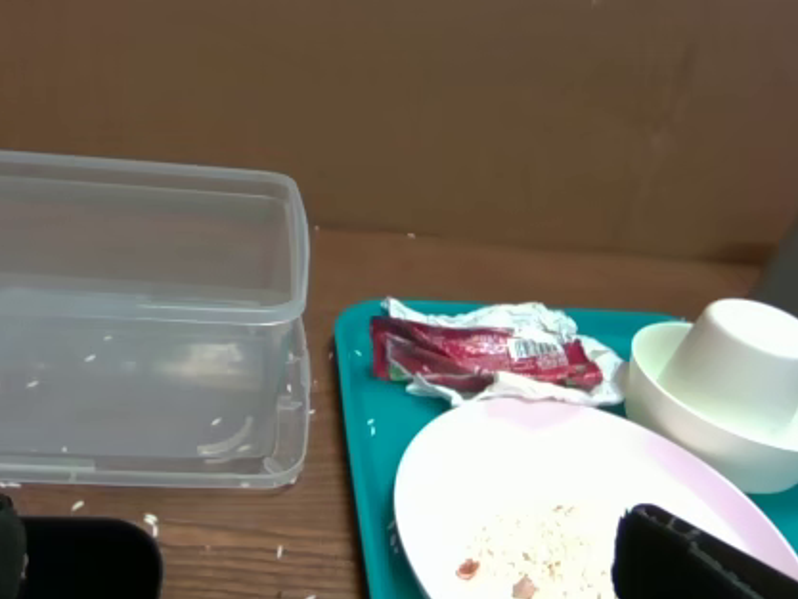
Turning the photo upside down by flipping it top to bottom, on which side would the bowl @ (764, 462) appear, right or left?
right
In OpenGL-style texture coordinates with v = 0 at the bottom of the image, which has the smaller v, the red wrapper @ (454, 356) or the rice @ (538, 565)?
the rice
